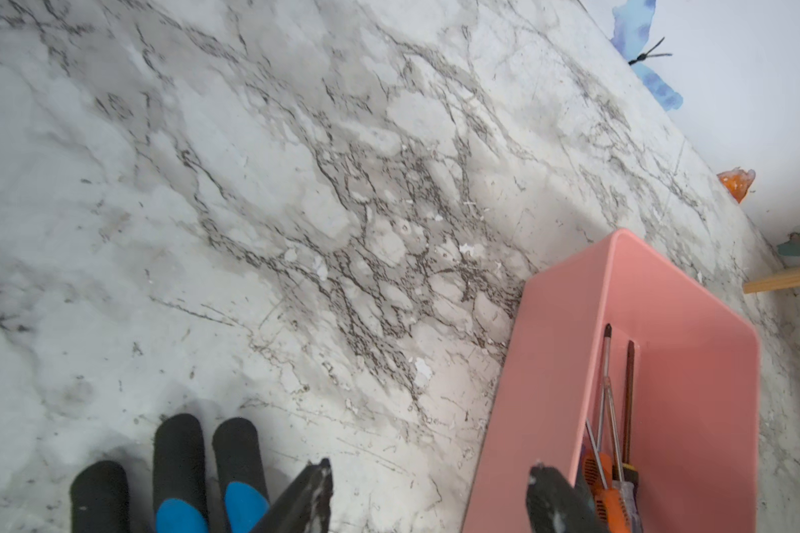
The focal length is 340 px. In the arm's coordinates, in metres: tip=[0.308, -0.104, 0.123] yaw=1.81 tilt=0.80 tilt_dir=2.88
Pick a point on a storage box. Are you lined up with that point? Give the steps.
Storage box: pixel (688, 505)
Going straight down, the gripper lands at: (341, 423)
Offset right in the picture ~ 0.221 m
Offset up in the picture ~ -0.056 m
Picture right, in the arm's axes = (cos(yaw), sin(yaw)) = (cos(1.81), sin(1.81)) = (-0.237, 0.972)
Picture up, in the arm's axes = (-sin(yaw), cos(yaw)) = (-0.972, -0.237)
Move = offset right * picture right + offset up * picture up = 0.221 * (-0.237, 0.972) + (-0.056) * (-0.972, -0.237) = (0.002, 0.228) m
Target = tip + move = (0.308, -0.104) + (0.002, 0.228) = (0.310, 0.124) m
Distance to move = sqrt(0.002**2 + 0.228**2) = 0.228 m
Lined up (within 0.02 m)? 0.228 >= 0.02, so no
